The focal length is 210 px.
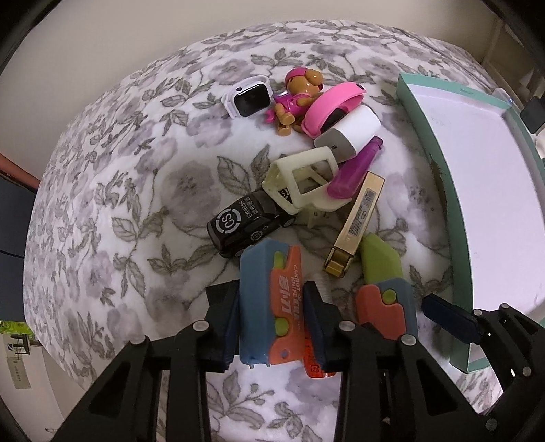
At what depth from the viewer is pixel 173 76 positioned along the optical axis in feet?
0.89

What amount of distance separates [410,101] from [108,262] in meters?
0.37

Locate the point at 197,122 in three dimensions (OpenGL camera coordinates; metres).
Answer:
(-0.086, 0.115, -0.215)

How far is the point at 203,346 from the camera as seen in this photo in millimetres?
67

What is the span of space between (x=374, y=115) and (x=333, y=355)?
0.16 m

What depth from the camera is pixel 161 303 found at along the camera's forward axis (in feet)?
0.53

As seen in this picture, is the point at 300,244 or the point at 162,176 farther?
the point at 162,176

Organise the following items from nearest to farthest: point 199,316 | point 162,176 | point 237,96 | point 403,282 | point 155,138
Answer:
point 403,282
point 199,316
point 237,96
point 162,176
point 155,138

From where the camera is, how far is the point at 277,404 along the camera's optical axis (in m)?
0.12

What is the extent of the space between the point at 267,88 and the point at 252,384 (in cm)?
26.8

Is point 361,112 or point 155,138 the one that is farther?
point 155,138

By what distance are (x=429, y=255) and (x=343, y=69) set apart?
0.761 feet

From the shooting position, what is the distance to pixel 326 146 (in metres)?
0.16

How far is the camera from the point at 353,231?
0.13 metres

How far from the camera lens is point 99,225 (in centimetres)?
20.5

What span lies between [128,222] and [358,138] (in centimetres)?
23.6

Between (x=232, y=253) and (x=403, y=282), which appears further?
(x=232, y=253)

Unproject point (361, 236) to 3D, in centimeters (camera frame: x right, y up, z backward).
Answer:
(5.8, -1.0, -12.9)

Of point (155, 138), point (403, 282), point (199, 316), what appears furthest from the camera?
point (155, 138)

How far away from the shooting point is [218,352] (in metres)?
0.07

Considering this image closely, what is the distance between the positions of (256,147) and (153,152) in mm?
133

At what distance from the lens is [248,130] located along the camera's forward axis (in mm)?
195

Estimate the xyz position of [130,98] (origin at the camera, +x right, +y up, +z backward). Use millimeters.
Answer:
(-276, 246, -292)
